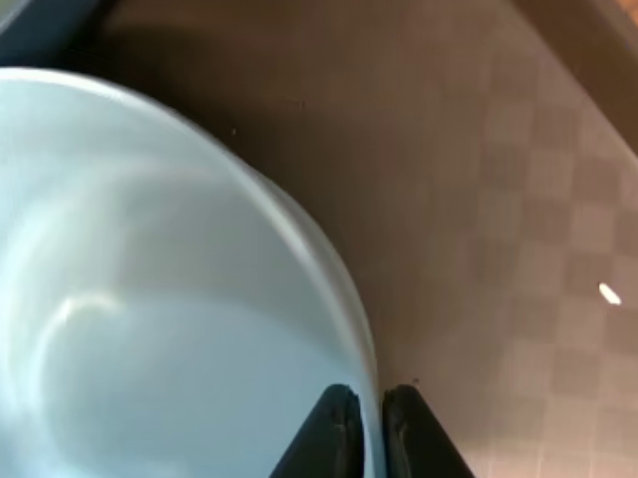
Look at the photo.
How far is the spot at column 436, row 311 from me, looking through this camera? 15.1 cm
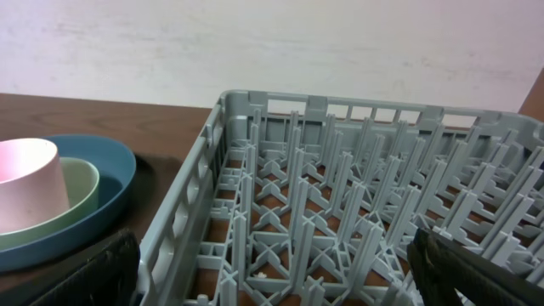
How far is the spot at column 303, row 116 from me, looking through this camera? 44.1 cm
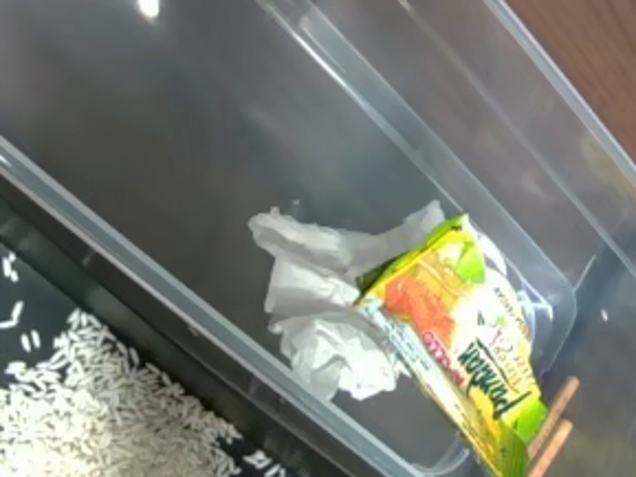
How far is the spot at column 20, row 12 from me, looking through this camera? 24.9 cm
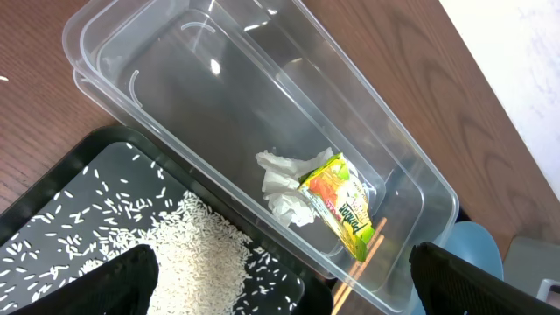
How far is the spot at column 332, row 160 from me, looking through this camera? 25.7 cm
